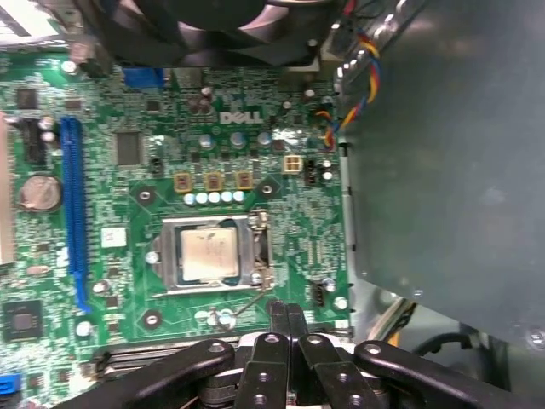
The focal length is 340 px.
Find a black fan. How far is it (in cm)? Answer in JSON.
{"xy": [231, 25], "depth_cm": 13.1}
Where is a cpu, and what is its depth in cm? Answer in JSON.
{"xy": [209, 254], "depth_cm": 20.5}
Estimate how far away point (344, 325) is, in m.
0.22
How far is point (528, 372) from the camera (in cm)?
21.6
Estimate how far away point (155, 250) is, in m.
0.20
